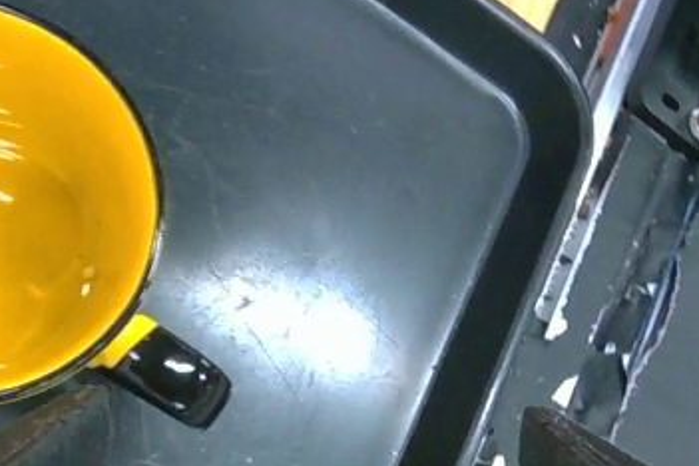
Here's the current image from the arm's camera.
Does the TCP fall short of the black tray at pixel (371,138) after 36 cm along its heading? Return a boolean.
false
What lateral offset separates the black tray at pixel (371,138) from the gripper's fingertips (centimeters)?
1.8 cm right
